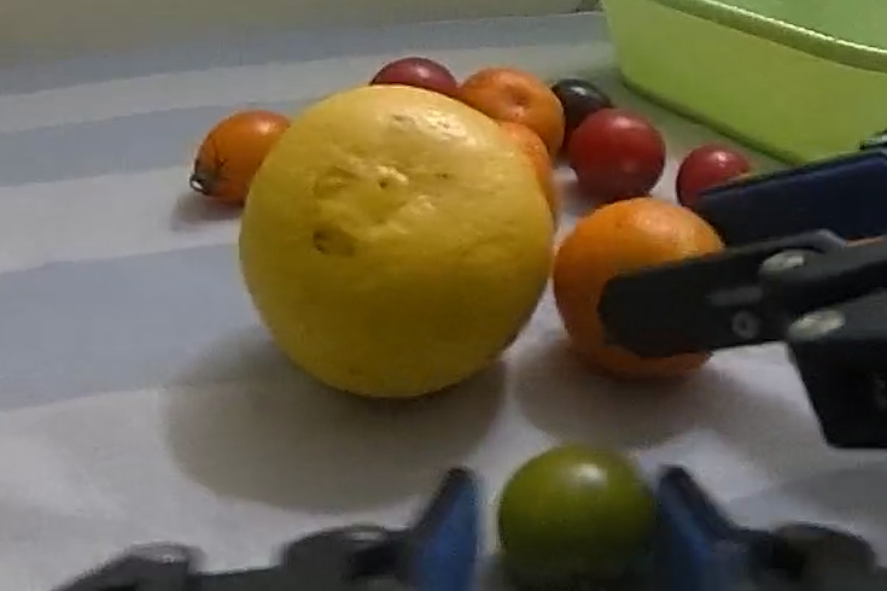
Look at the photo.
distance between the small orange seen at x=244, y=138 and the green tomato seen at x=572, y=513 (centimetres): 16.9
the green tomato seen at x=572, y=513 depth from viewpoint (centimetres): 13.9
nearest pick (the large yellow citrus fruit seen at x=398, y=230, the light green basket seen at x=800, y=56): large yellow citrus fruit
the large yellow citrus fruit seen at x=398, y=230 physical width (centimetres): 6.1
